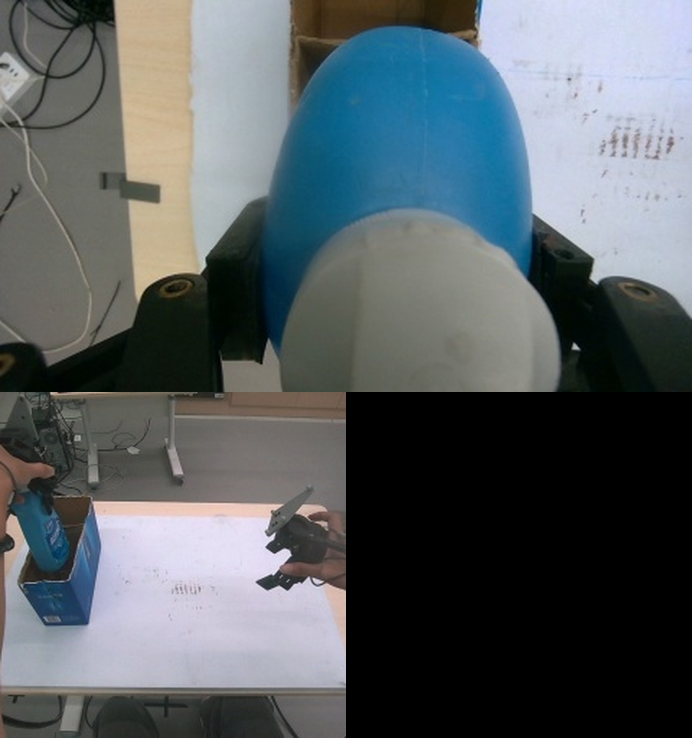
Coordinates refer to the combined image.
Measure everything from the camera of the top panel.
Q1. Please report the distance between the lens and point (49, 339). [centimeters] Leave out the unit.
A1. 119

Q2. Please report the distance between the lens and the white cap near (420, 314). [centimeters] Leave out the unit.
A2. 5

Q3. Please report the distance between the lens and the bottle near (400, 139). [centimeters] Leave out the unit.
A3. 7

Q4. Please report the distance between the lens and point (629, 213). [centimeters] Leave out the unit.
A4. 37

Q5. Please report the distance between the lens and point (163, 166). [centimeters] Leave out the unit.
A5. 39

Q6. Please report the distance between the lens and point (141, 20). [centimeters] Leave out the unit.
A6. 36

